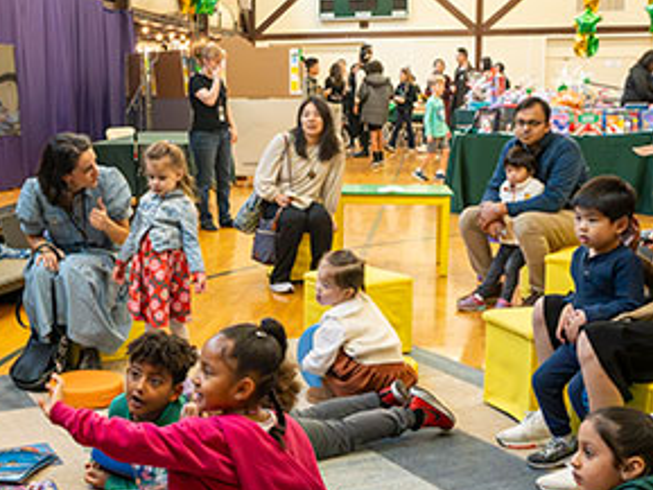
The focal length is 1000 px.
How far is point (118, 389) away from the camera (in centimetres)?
398

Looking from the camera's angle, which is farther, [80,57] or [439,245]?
[80,57]

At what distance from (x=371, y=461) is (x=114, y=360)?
182cm

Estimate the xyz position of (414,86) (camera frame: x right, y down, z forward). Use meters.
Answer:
(1.61, -2.86, 18.42)

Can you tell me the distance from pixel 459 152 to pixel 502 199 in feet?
9.58

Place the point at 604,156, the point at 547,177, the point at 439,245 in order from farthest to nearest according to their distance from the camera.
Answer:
the point at 604,156 → the point at 439,245 → the point at 547,177

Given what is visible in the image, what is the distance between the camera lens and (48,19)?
39.5 ft

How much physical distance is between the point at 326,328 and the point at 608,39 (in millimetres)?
17609

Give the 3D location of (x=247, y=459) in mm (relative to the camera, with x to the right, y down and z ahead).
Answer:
(-185, 503, 2316)

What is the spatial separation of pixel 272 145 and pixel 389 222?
3461 millimetres

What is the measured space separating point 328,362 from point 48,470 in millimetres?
1128

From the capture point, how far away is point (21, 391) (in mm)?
4433

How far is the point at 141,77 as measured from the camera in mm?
12503

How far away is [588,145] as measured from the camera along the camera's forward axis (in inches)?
338

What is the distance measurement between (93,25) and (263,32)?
870 centimetres

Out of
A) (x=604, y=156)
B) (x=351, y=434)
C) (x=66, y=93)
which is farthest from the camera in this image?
(x=66, y=93)

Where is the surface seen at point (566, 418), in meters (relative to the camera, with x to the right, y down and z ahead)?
(0.86, 0.62, 3.52)

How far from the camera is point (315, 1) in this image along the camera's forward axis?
21.4 m

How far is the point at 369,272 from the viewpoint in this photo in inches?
201

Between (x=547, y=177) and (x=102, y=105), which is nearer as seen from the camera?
(x=547, y=177)

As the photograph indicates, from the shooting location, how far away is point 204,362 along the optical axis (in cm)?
239

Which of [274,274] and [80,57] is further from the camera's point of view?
[80,57]

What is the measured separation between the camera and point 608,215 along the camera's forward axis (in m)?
3.39
